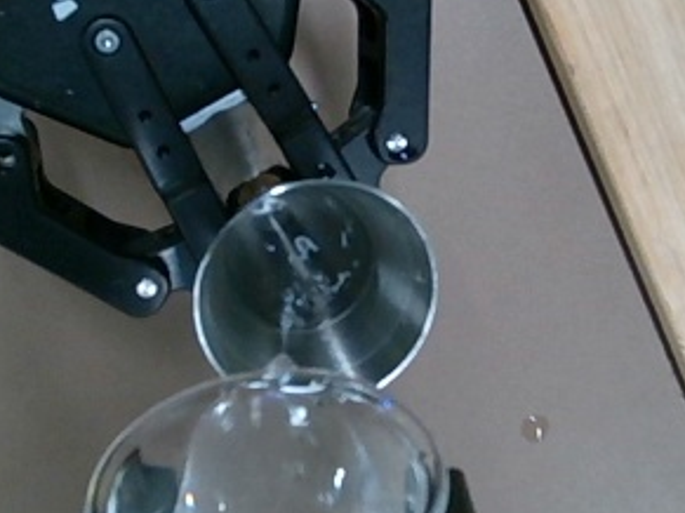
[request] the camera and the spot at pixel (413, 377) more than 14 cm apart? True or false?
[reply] True.
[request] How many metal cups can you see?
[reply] One
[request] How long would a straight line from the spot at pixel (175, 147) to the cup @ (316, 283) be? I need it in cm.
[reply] 3.9 cm.
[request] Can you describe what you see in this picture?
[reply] A black gripper is holding a shiny metal cup against the rim of a clear glass container, with liquid in view, above a brownish surface with a wooden edge at the right.
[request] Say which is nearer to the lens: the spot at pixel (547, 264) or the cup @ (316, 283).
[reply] The cup @ (316, 283).
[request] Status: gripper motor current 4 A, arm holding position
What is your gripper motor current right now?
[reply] 4 A
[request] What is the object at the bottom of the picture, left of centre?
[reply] A clear glass container
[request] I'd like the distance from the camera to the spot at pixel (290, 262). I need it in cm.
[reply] 18.2 cm.
